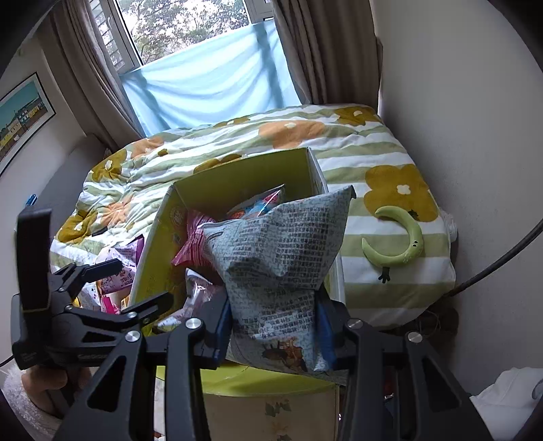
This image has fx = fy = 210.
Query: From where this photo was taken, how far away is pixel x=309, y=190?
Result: 13.5 inches
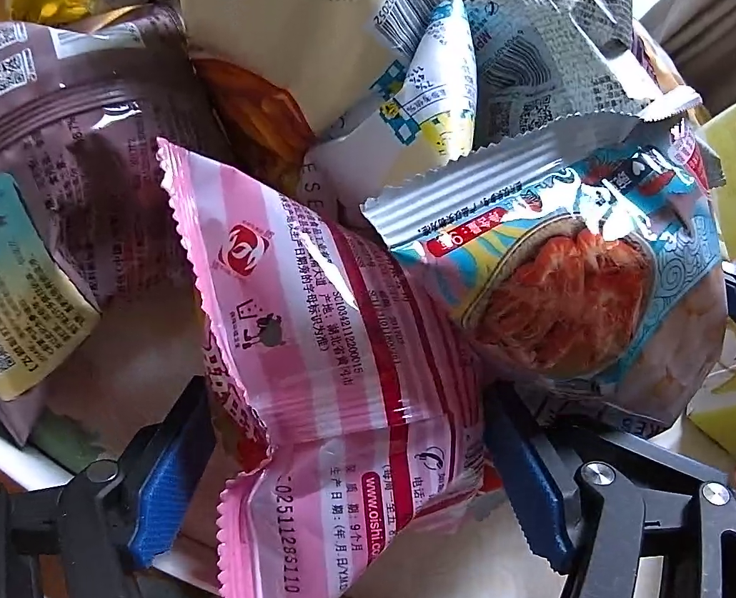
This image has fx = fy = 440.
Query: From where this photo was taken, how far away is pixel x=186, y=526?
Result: 4.3 inches
